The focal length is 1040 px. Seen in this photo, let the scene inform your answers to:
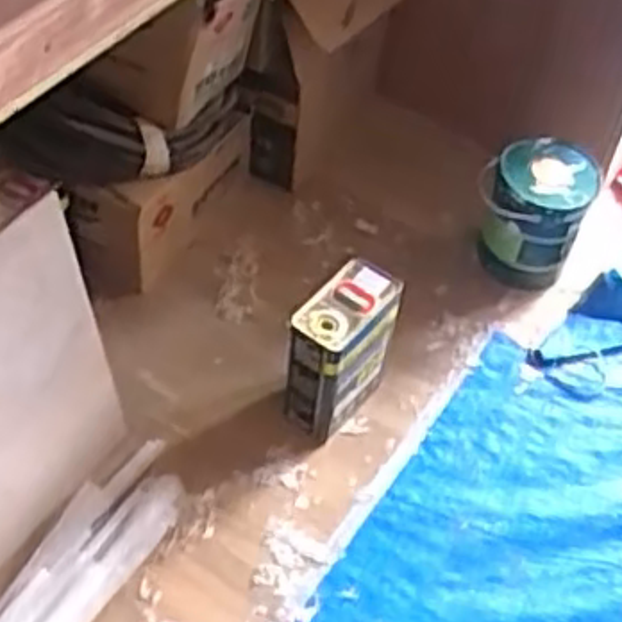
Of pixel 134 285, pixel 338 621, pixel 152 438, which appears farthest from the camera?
pixel 134 285

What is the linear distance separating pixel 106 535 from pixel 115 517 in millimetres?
29

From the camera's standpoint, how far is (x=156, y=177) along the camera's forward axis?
1.573 meters

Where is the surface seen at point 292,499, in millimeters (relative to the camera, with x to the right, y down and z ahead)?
(-28, 277, 1566)

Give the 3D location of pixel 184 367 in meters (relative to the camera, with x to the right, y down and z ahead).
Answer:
(-0.194, 0.085, 1.613)

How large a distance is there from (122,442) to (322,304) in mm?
360

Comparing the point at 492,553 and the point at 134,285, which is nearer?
the point at 492,553

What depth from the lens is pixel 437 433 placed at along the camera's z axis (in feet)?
5.292

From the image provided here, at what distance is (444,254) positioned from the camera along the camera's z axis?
1.888 metres

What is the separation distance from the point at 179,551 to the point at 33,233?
1.806ft

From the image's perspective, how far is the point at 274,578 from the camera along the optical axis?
146.8cm

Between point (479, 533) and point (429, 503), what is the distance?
0.083m

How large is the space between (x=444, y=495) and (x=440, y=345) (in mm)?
273

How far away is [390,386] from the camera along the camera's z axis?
5.381 ft

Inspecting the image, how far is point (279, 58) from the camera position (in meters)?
1.675

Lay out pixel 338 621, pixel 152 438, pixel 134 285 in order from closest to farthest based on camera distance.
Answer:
pixel 338 621
pixel 152 438
pixel 134 285

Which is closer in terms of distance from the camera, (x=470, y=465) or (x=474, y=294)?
(x=470, y=465)

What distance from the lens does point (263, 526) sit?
5.120 feet

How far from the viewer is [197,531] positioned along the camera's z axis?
1.525 meters

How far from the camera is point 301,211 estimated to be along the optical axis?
188.2 cm

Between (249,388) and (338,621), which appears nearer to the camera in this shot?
(338,621)

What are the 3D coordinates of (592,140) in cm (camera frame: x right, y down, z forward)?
(53.4, -32.5, 195.9)

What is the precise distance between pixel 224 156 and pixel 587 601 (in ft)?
2.929
